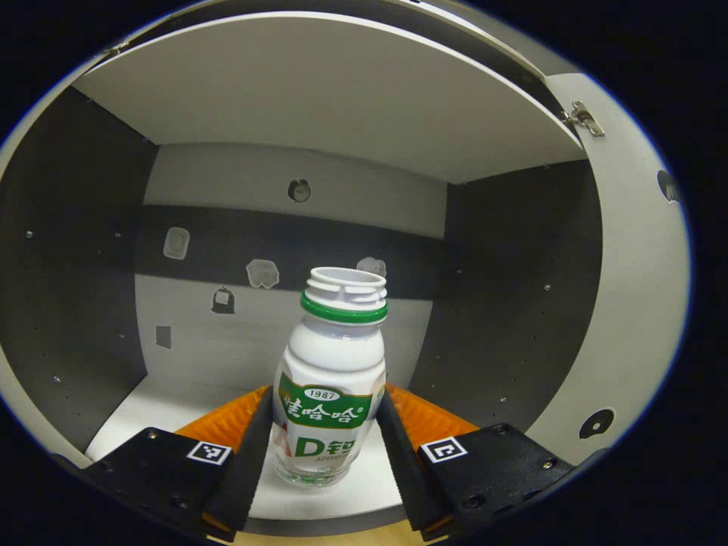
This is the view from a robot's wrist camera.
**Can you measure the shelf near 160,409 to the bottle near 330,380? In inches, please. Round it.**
About 14 inches apart.

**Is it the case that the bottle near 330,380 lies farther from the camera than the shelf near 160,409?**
no

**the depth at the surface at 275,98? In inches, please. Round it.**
That's 7 inches.

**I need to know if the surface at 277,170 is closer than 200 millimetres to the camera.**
no

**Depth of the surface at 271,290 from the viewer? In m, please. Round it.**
0.32 metres, roughly.

